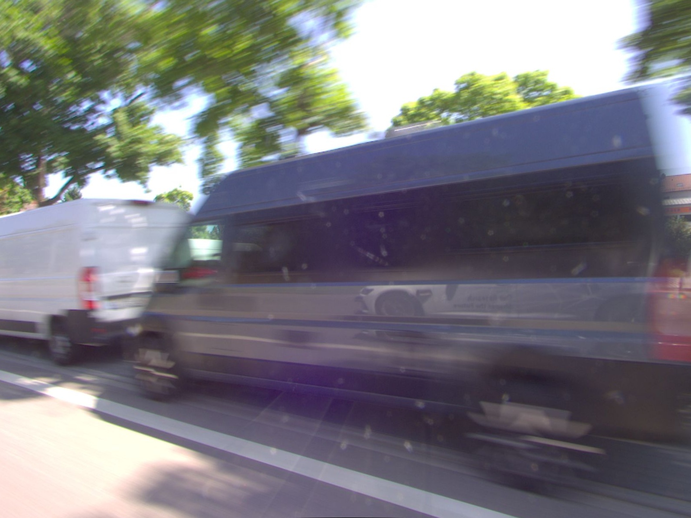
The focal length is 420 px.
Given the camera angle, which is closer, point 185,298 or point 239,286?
point 239,286

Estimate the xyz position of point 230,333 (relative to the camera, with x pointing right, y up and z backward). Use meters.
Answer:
(-1.14, -0.71, -4.20)

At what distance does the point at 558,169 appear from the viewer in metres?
2.67

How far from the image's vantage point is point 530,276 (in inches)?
108

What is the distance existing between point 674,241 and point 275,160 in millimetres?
3029

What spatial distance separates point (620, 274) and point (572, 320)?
372 mm

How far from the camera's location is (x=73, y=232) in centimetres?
628

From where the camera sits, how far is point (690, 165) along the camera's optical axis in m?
2.36

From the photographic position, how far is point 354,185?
3473 millimetres

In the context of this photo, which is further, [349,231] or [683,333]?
[349,231]

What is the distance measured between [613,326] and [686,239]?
23.6 inches

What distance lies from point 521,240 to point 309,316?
1.80 m

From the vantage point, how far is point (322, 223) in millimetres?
3597

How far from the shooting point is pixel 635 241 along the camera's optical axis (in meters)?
2.47

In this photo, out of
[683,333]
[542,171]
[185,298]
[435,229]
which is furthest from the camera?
[185,298]

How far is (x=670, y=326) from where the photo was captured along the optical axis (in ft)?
7.82

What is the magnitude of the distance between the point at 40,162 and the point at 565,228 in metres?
15.0

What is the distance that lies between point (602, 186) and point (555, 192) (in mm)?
256

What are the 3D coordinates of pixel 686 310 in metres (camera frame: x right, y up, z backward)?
(1.88, -0.27, -2.33)

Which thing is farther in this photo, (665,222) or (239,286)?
(239,286)

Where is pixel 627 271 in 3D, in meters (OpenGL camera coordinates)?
(1.65, -0.07, -2.47)

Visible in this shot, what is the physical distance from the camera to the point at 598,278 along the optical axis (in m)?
2.57

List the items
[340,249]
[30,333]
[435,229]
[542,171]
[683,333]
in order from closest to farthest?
[683,333] → [542,171] → [435,229] → [340,249] → [30,333]
